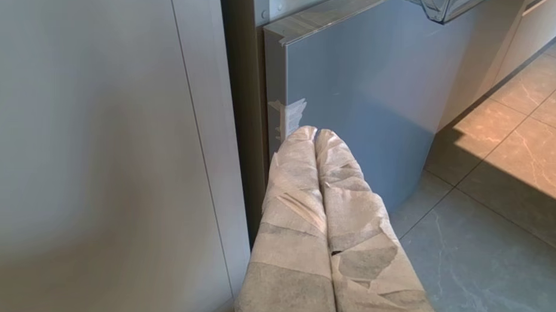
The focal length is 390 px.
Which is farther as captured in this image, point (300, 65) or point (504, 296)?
point (504, 296)

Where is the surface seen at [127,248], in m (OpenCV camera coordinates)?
(-0.240, 0.146, 0.618)

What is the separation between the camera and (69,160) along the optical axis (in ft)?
1.536

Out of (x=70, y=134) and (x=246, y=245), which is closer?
(x=70, y=134)

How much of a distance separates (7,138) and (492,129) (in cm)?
161.9

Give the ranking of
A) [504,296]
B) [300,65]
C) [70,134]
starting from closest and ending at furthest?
[70,134], [300,65], [504,296]

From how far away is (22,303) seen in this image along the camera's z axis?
531 mm

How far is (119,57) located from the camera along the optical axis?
0.446 m

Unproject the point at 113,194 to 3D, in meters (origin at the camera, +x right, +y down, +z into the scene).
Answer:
(-0.229, 0.053, 0.543)

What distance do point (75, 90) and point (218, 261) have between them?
51.1 cm

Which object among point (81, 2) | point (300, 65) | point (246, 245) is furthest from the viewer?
point (246, 245)

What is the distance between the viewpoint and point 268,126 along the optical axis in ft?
2.124

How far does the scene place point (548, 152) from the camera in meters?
1.474

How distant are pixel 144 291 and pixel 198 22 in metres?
0.486

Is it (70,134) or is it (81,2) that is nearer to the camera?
(81,2)

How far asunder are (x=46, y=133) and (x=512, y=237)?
4.213 ft

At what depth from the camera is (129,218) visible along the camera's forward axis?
58.7 cm

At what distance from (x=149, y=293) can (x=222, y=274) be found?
191mm

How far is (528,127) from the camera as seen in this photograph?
5.155 feet

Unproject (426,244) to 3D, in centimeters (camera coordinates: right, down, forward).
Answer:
(44.9, 27.1, 119.9)

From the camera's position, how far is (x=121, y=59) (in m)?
0.449

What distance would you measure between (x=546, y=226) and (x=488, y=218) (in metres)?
0.175

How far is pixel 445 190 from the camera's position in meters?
1.348
